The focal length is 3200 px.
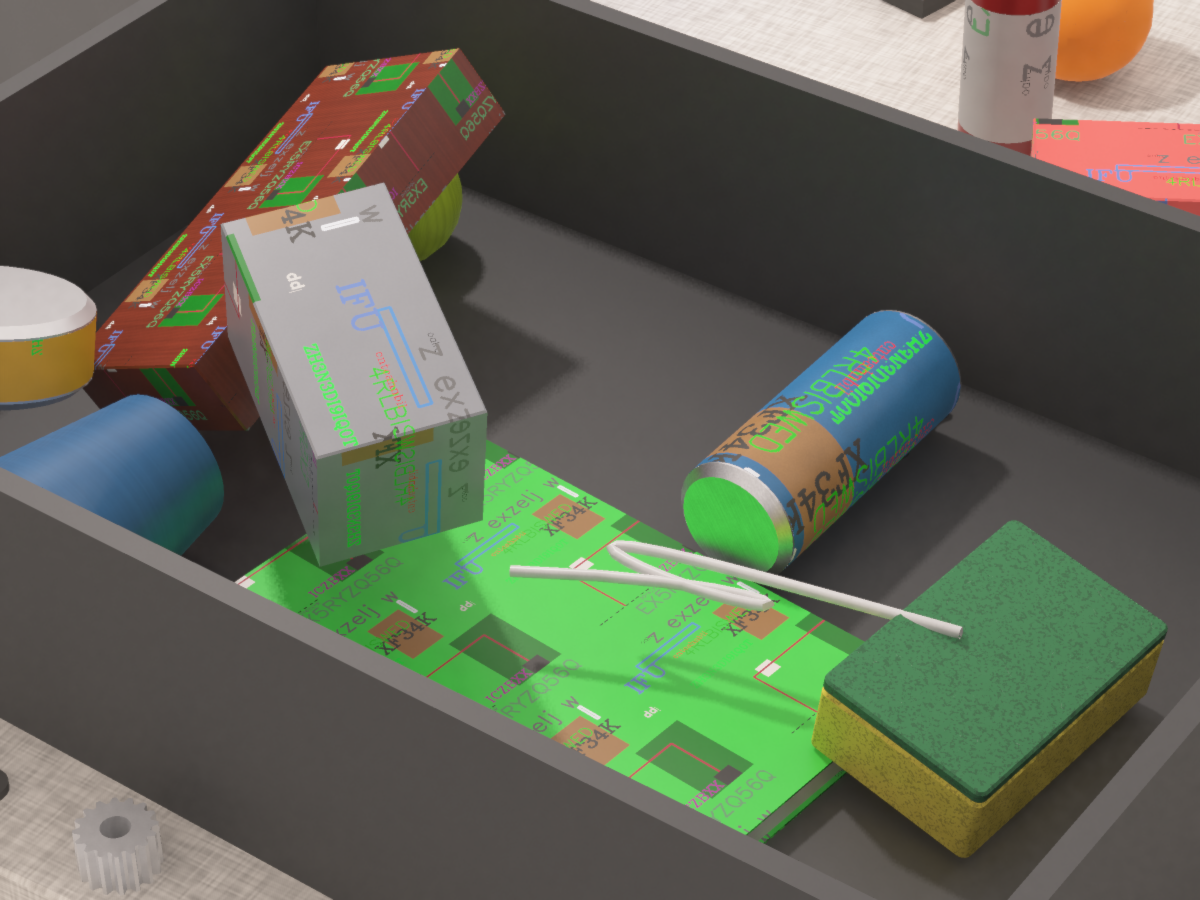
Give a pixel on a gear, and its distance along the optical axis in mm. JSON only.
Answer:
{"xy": [118, 846], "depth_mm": 1134}

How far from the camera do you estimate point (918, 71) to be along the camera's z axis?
62.32 inches

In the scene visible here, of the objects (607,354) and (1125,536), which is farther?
(607,354)

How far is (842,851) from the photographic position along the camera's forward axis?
45.26 inches

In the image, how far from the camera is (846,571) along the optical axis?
1.274m

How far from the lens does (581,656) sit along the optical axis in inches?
47.88

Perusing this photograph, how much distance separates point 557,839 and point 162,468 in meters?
0.272

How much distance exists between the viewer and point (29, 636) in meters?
1.172

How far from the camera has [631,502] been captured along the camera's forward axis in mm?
1311

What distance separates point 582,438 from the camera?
134.5 cm

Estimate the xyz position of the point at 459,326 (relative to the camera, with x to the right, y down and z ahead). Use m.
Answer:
(-0.062, -0.054, 1.411)

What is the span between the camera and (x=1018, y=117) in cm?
149.3

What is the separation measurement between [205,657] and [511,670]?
0.479ft

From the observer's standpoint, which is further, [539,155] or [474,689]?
[539,155]

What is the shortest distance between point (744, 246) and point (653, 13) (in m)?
0.262

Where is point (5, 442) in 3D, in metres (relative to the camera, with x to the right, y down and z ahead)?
(-0.251, -0.003, 1.349)

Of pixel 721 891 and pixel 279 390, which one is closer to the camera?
pixel 721 891

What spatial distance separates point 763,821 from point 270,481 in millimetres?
291
